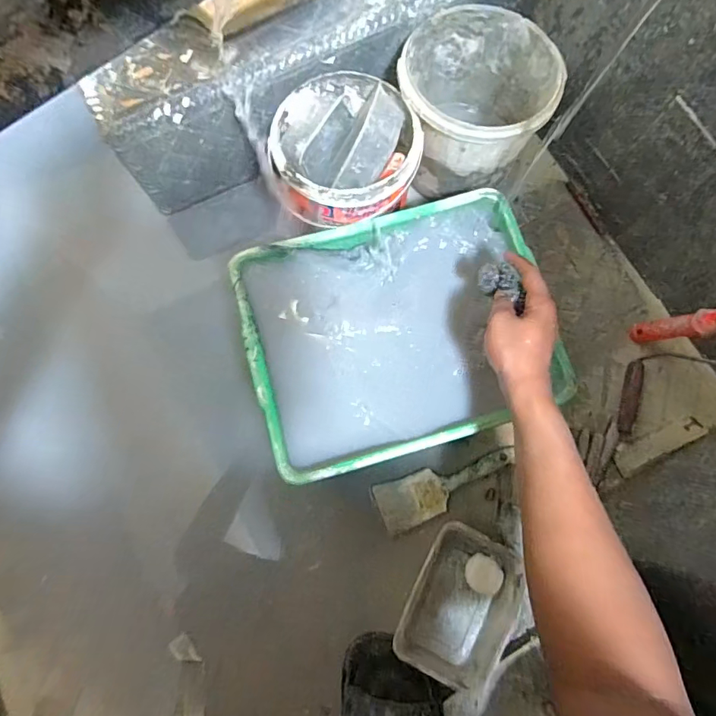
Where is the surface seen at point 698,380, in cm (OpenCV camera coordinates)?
(50.6, 3.2, 69.7)

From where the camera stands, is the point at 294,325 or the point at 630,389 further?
the point at 630,389

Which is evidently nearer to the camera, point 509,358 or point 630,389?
point 509,358

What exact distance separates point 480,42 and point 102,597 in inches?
36.74

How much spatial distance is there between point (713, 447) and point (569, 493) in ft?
1.180

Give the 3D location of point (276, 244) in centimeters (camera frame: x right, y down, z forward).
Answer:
(-10.6, -14.9, 63.0)

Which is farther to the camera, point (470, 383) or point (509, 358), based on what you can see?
point (470, 383)

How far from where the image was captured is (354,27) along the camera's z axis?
2.016ft

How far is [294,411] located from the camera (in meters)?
0.603

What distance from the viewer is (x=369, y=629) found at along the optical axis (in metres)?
0.631

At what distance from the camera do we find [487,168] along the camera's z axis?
649mm

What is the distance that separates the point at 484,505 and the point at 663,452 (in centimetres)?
26.9

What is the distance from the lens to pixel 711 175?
1.813 feet

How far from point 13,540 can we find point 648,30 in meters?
1.028

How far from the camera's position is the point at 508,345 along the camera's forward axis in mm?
469

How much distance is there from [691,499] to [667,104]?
46.4cm

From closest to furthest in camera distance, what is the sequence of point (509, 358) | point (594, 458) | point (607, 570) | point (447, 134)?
point (607, 570), point (509, 358), point (447, 134), point (594, 458)

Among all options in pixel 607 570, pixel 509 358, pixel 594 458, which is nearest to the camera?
pixel 607 570

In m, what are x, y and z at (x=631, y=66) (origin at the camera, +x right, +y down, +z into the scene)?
(0.343, -0.366, 0.579)

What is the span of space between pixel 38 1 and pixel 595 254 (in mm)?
723

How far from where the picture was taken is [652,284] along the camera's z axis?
0.715 metres

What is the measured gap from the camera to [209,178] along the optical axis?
0.727 metres

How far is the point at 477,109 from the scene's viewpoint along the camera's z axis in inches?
29.70
